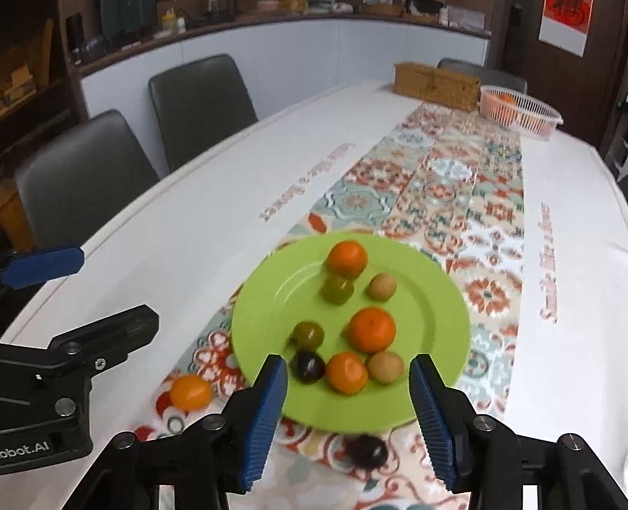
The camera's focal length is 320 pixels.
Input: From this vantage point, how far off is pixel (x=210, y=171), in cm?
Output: 54.3 cm
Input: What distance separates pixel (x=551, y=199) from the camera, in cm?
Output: 46.4 cm
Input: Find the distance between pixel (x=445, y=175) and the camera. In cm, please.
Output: 50.6 cm
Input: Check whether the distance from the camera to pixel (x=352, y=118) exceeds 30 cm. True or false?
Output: true
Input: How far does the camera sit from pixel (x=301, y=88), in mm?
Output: 1554 mm
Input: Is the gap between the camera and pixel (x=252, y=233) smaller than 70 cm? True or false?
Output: true
